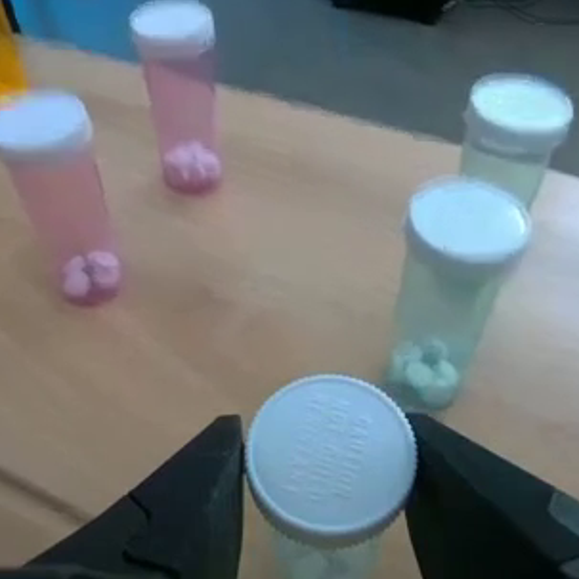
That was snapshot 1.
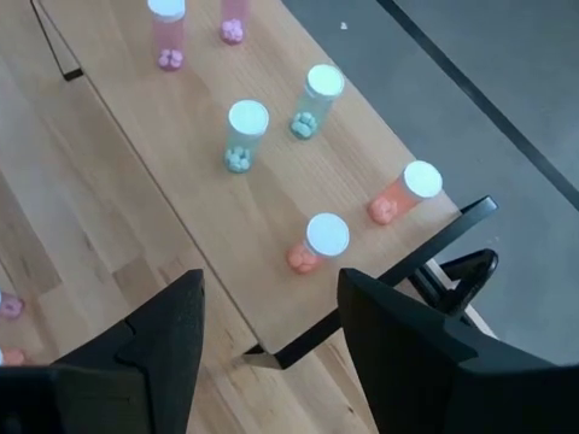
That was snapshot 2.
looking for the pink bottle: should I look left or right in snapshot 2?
right
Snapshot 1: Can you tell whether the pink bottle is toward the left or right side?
left
